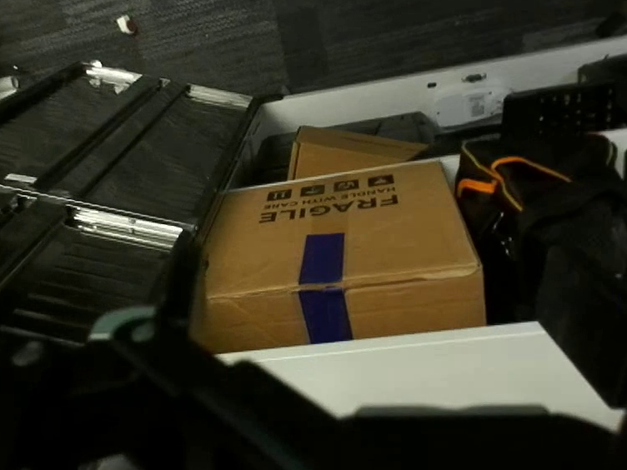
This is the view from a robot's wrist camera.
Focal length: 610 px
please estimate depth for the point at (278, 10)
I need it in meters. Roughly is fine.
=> Estimated at 1.46 m.
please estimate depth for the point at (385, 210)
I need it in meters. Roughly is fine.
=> Estimated at 0.82 m.
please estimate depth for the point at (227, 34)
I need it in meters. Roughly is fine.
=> Estimated at 1.49 m.
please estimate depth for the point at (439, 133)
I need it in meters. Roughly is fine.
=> Estimated at 1.32 m.
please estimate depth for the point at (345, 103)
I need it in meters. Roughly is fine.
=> Estimated at 1.36 m.
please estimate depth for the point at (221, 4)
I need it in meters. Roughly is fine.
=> Estimated at 1.47 m.
